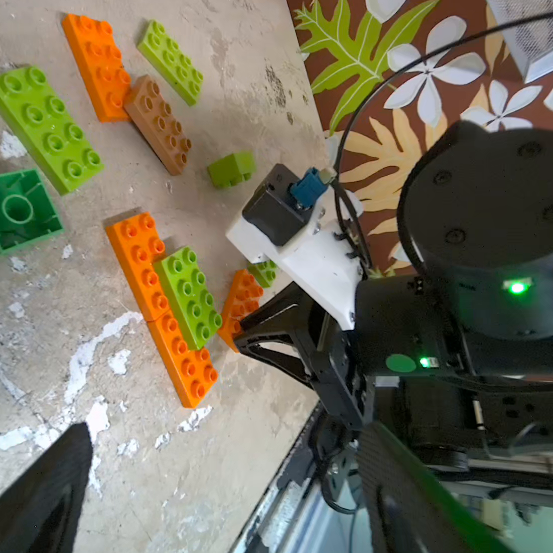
Input: Describe the move, relative to the hand, that would put the fingertips at the lime brick @ (x=29, y=107).
Options: right: 105 mm, up: 71 mm, forward: 130 mm | left: 105 mm, up: 71 mm, forward: 130 mm | right: 105 mm, down: 71 mm, forward: 130 mm | left: 105 mm, down: 71 mm, forward: 130 mm
Output: left: 105 mm, up: 71 mm, forward: 130 mm
